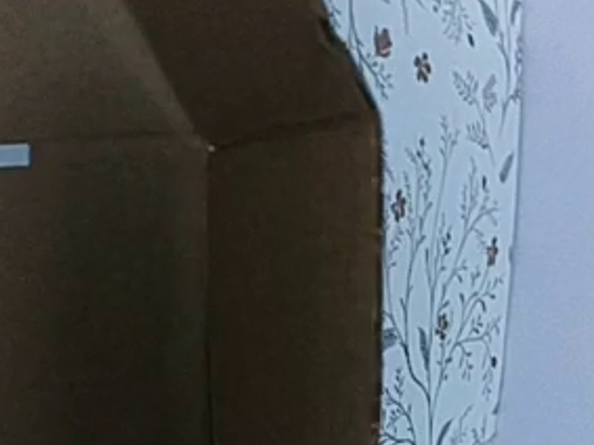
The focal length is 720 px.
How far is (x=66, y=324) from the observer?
0.477 feet

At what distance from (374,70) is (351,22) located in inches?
1.08

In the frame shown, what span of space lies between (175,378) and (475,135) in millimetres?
316

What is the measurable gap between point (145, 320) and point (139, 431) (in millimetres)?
24

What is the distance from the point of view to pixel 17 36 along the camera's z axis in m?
0.143

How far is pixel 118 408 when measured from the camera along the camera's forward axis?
0.146m

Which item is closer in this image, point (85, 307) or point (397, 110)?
point (85, 307)

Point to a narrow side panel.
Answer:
[294,404]

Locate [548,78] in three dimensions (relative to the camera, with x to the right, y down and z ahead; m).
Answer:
(0.172, -0.100, 0.464)

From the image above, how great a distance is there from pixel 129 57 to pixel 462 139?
29.0 centimetres

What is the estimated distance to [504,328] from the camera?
0.486 meters

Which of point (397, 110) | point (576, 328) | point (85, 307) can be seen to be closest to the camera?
point (85, 307)

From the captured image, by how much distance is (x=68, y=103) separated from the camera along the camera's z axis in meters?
0.145

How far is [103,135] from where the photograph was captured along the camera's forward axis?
0.479 feet

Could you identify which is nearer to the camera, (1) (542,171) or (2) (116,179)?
(2) (116,179)

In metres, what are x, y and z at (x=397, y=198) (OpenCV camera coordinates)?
(0.050, -0.012, 0.354)

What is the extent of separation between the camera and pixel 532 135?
474 millimetres

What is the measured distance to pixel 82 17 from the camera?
0.475 ft
